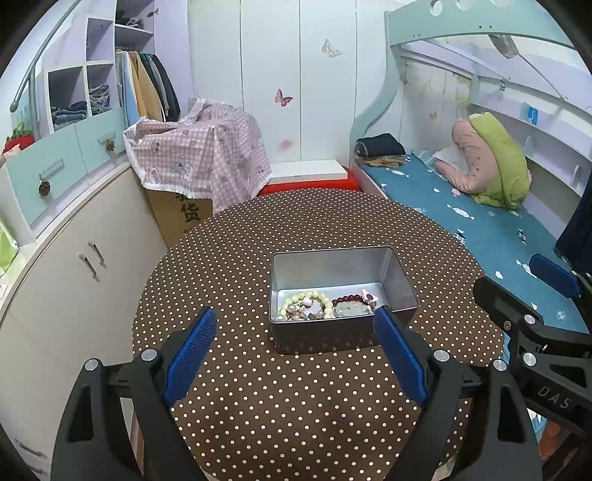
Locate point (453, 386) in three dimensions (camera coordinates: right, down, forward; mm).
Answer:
(49, 43, 49)

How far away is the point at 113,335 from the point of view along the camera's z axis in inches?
24.33

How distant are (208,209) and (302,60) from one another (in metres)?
1.202

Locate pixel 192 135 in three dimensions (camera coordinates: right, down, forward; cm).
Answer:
(-43.5, -46.9, 80.5)

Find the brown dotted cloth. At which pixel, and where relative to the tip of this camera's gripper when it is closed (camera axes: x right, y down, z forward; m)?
(259, 407), offset (-0.037, 0.126, 0.057)

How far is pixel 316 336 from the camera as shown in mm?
210

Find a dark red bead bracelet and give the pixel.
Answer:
(348, 298)

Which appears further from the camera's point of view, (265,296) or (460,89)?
(460,89)

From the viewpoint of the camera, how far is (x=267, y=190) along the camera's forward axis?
4.679 ft

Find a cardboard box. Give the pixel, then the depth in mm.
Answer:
(171, 214), 1052 mm

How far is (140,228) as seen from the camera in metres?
0.915

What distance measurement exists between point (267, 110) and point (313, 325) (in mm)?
1619

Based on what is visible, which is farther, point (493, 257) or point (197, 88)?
point (197, 88)

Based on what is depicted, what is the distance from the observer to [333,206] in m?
0.477

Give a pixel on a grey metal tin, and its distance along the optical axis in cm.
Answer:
[335,335], 21.0 cm

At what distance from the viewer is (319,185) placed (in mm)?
1455

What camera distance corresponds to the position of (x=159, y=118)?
980 millimetres

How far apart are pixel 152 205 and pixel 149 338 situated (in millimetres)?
997

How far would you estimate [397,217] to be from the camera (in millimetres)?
436

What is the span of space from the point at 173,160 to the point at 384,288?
38.32 inches

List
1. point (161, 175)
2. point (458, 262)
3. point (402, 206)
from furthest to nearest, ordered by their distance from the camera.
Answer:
1. point (161, 175)
2. point (402, 206)
3. point (458, 262)

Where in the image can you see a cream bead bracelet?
(307, 300)
